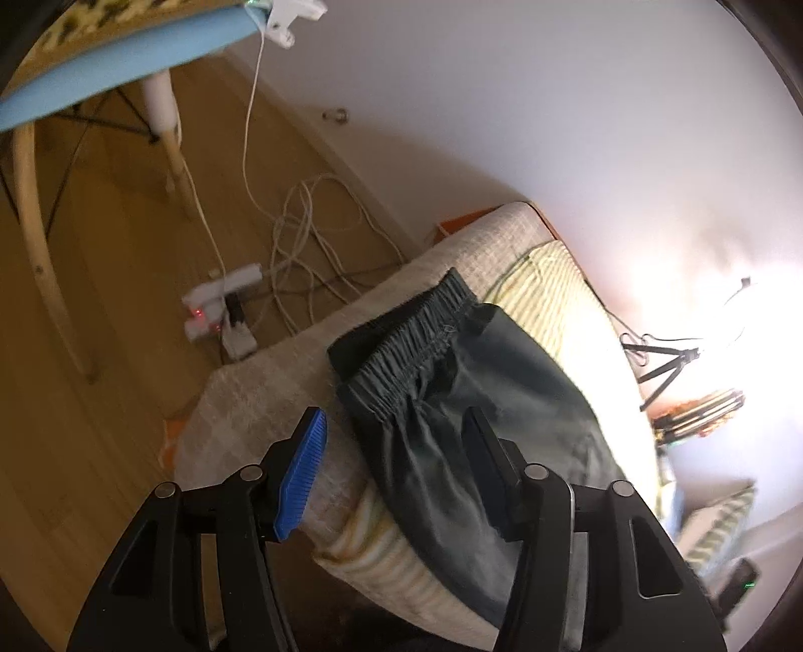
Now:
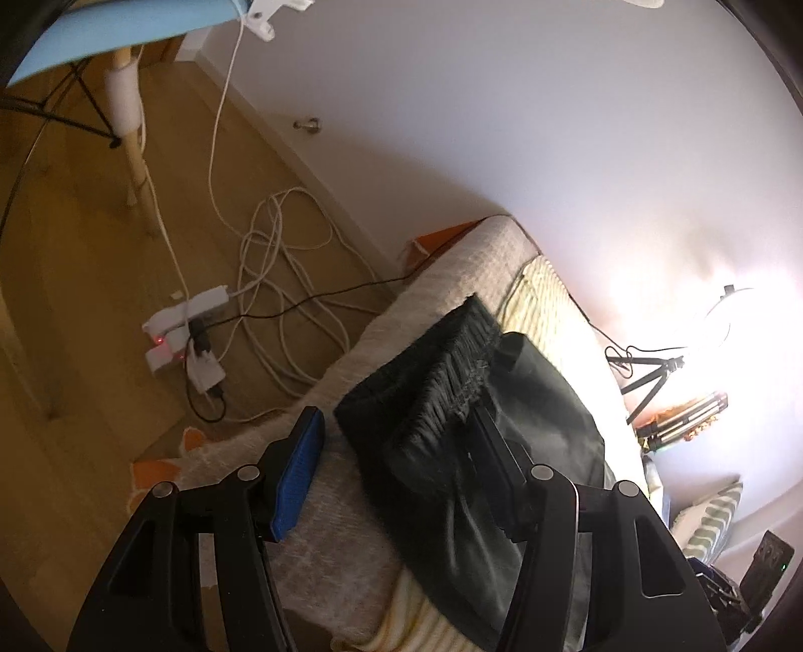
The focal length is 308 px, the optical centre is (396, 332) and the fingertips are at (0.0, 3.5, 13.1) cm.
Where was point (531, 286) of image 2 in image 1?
[537, 267]
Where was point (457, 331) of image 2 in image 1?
[428, 297]
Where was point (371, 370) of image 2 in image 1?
[366, 319]
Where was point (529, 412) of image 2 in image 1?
[503, 378]
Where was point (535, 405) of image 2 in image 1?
[512, 374]
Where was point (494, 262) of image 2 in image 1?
[497, 243]
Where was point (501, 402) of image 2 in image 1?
[469, 366]
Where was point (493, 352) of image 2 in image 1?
[462, 319]
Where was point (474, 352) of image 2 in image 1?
[442, 317]
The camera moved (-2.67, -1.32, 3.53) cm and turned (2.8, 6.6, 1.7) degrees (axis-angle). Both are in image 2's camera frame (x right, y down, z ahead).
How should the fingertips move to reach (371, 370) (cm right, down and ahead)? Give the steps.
Match in image 1: (366, 319)
Lens distortion: small
Corrected for the turn = (366, 319) rotated by (-2.8, -6.6, -1.7) degrees = (329, 335)
Disparity in x = 329 - 371 = -42 px
Pixels from centre = 329 - 396 = -67 px
Depth = (focal length · move right - pixels from centre · move ahead) / disparity = (308 · (-2.67) - (-67) · 3.53) / (-42) = (-822.36 - (-236.51)) / (-42) = -585.85 / (-42) = 13.9 cm
Right of the camera = (x - centre x) · depth / focal length = (371 - 396) · 13.9 / 308 = -1.1 cm
Down from the camera = (y - centre y) · depth / focal length = (370 - 332) · 13.9 / 308 = 1.7 cm
From the fingertips = (right, down, depth) - fingertips = (-1.1, 1.7, 13.9) - (0.0, 3.5, 13.1) = (-1.1, -1.8, 0.8) cm
Between the fingers? maybe
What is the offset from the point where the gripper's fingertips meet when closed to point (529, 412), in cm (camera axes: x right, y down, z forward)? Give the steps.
Match in image 1: (503, 378)
Lens distortion: too large to triangulate
Depth ≈ 15.3 cm
Right of the camera ≈ 7.3 cm
Down from the camera ≈ 4.4 cm
From the fingertips = (right, down, depth) - fingertips = (7.3, 4.4, 15.3) - (0.0, 3.5, 13.1) = (7.3, 0.9, 2.2) cm
Between the fingers? no
